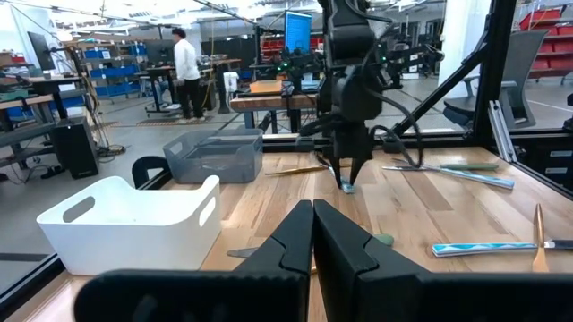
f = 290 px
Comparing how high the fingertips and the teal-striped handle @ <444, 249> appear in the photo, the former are higher.
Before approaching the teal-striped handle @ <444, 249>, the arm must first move 17.3 centimeters right and 15.6 centimeters down.
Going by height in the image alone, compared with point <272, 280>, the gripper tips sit higher.
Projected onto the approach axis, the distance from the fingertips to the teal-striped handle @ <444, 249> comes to 19.0 centimeters.
